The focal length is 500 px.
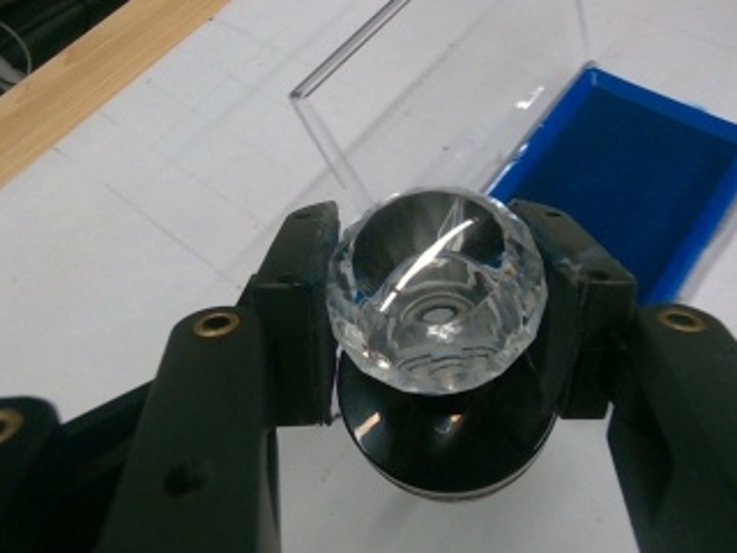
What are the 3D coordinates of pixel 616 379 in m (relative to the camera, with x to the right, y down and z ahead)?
(0.042, 0.017, 0.082)

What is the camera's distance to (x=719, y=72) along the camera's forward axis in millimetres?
233

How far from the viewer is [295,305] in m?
0.082

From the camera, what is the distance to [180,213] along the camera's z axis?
0.248m

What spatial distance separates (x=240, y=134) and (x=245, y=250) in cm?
7.1

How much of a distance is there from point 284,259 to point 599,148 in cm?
17.2

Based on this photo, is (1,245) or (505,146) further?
(1,245)

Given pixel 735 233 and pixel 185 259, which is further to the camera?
pixel 185 259

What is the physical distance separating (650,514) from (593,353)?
2.6cm

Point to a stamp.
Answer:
(438, 309)

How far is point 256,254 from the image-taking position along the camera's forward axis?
0.753 feet

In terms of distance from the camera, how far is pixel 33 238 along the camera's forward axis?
10.06 inches

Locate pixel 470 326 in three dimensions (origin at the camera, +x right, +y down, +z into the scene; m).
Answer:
(0.018, 0.009, 0.087)

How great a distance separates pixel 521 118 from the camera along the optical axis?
0.240 m

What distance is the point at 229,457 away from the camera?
55 mm

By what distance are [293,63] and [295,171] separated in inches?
3.05

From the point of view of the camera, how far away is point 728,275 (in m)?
0.189

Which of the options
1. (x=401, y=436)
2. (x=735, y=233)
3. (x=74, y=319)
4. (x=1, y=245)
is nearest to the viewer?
(x=401, y=436)
